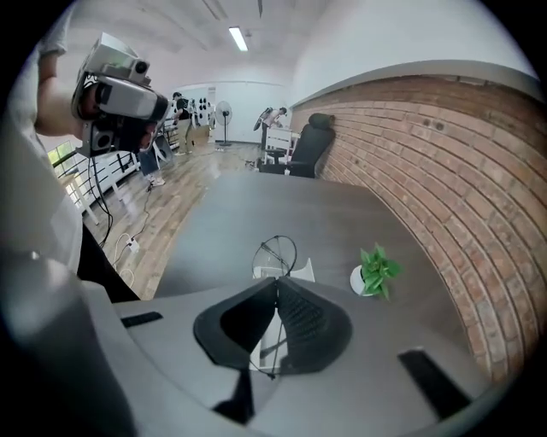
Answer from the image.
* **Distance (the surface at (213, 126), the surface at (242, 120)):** 4 ft.
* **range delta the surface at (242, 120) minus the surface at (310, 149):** 8 ft.
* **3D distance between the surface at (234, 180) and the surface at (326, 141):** 4 ft.
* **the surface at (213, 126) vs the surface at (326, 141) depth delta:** 9 ft.
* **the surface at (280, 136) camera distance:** 5 ft.
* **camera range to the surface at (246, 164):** 9 ft.
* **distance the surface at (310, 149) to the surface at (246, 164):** 6 ft.
